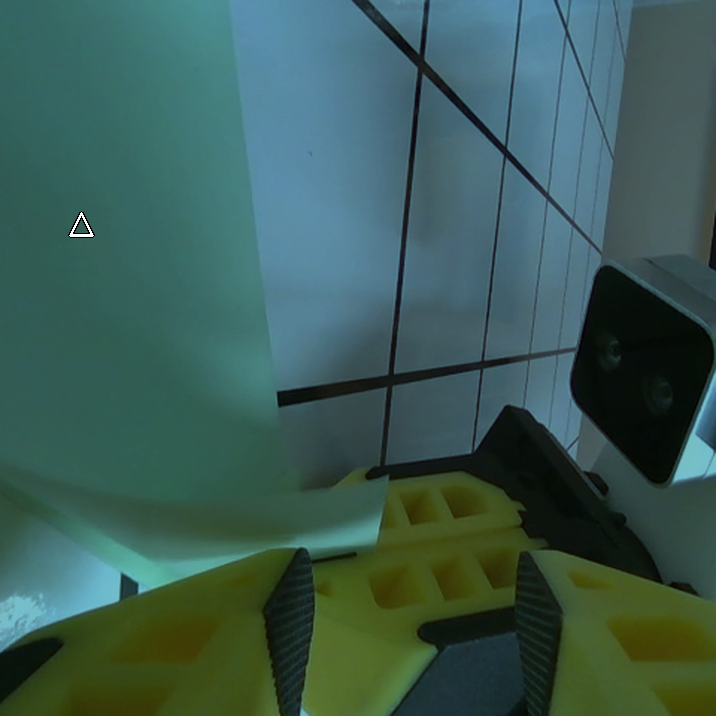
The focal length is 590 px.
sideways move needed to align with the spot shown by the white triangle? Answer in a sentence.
To line the gripper up with the spot shown by the white triangle, it needs to move 5.0 cm to the left.

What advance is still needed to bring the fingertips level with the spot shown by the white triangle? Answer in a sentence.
The forward distance from the fingertips along the tool axis to the spot shown by the white triangle is 1.9 cm.

